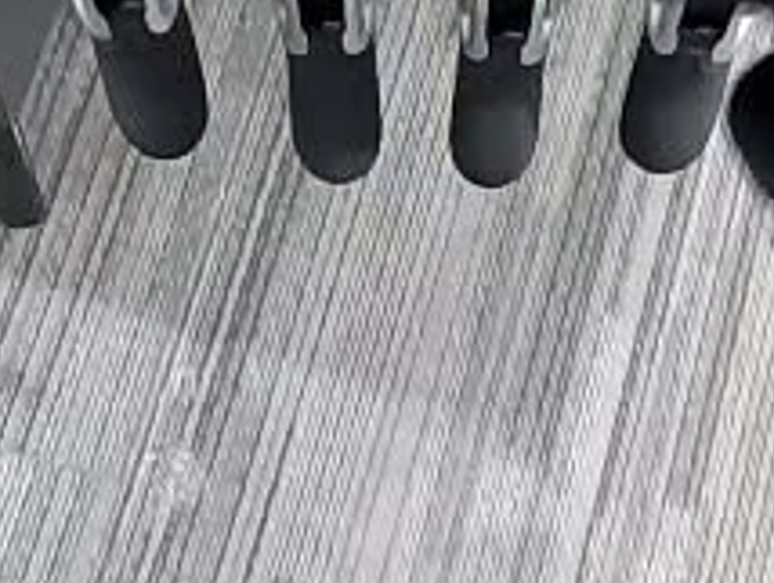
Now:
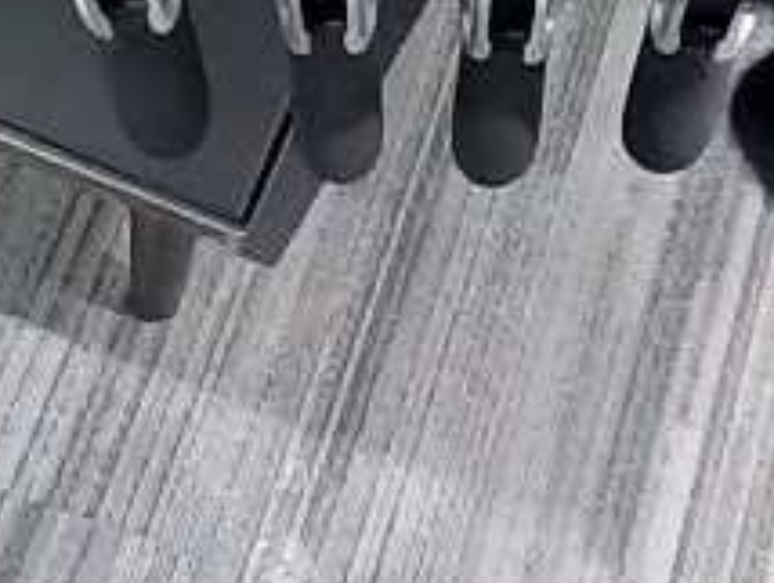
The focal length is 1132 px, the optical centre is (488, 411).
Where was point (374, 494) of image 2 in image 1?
[271, 401]
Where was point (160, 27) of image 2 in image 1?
on the gripper
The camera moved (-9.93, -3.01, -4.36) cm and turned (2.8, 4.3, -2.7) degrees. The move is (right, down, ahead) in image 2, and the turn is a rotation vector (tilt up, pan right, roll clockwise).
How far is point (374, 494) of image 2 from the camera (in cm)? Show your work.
In image 1: (271, 401)
Lens distortion: small
Without the rotation = (271, 401) rotated by (-2.8, -4.3, 2.7) degrees = (181, 444)
Parallax in x = 181 − 374 = -193 px
Pixels from centre = 181 − 488 = -307 px
Depth = (focal length × move right − pixels from centre × move ahead) / parallax = (1132 × (-9.93) − (-307) × (-4.36)) / (-193) = (-11240.76 − 1338.52) / (-193) = -12579.28 / (-193) = 65.2 cm
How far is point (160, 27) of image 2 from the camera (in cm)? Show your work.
In image 1: it moves with the camera, so can't triangulate
Depth by eye ≈ 15.1 cm
